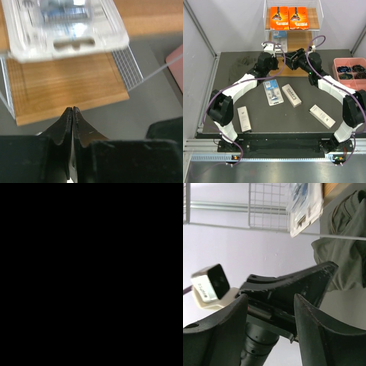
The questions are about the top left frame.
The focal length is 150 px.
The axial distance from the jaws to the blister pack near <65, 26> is 4.1 cm.
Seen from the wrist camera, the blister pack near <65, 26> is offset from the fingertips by 0.6 cm to the left.
